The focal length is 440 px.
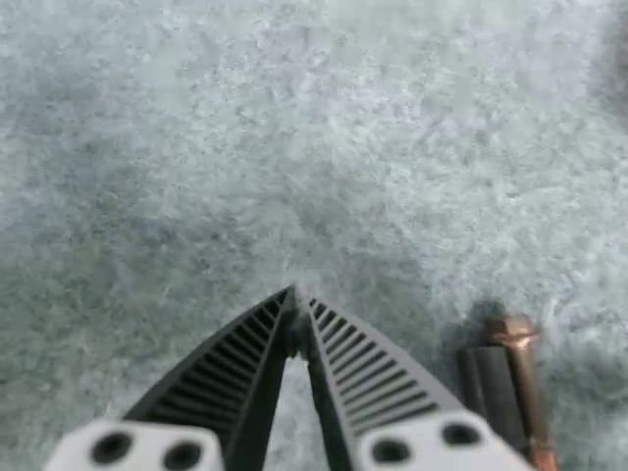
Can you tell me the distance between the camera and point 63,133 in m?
0.185

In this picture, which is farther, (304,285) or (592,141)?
(592,141)

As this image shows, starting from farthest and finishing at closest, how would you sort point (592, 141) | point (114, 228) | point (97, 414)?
point (592, 141) > point (114, 228) > point (97, 414)

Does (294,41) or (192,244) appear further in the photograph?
(294,41)

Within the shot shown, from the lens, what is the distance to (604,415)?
16.7cm

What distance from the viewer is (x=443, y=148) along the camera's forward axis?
19.7 cm

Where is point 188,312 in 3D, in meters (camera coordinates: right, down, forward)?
(-0.046, 0.029, 0.164)

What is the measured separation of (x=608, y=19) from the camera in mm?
231

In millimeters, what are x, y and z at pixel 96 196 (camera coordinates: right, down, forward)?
(-87, -15, 177)

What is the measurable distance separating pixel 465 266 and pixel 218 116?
122 mm

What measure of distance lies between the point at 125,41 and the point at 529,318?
21.1 centimetres

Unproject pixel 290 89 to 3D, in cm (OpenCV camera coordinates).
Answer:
(-1.0, -6.5, 19.9)

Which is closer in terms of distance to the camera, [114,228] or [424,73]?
[114,228]

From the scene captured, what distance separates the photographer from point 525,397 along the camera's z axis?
157 millimetres

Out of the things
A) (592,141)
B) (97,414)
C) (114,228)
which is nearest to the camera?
(97,414)

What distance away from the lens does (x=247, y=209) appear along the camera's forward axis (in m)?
0.179

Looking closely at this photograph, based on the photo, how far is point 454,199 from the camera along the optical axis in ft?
0.623

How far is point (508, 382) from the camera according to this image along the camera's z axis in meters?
0.156

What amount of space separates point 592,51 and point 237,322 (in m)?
0.225

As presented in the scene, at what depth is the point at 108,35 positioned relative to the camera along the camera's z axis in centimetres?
20.2

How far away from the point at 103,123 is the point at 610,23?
0.843 ft

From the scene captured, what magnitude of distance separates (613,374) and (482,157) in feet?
0.333

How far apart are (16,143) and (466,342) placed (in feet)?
0.650
